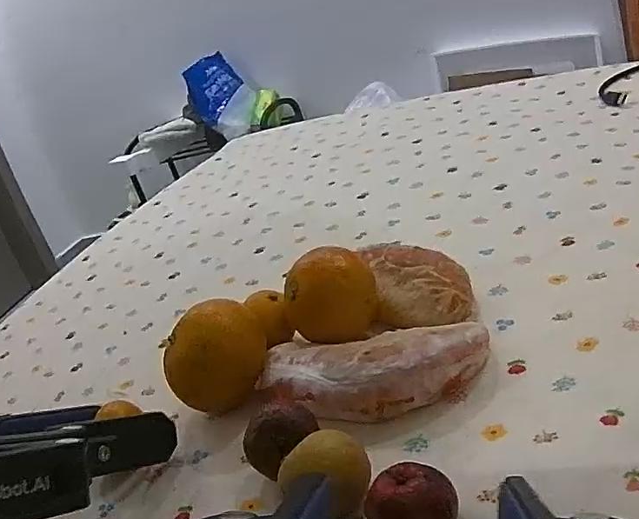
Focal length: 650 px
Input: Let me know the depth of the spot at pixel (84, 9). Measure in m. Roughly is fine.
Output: approx. 2.2 meters
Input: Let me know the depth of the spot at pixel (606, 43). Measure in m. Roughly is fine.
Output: approx. 1.5 meters
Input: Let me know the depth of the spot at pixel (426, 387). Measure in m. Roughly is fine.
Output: approx. 0.2 meters
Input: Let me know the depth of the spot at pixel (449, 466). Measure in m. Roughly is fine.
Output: approx. 0.2 meters
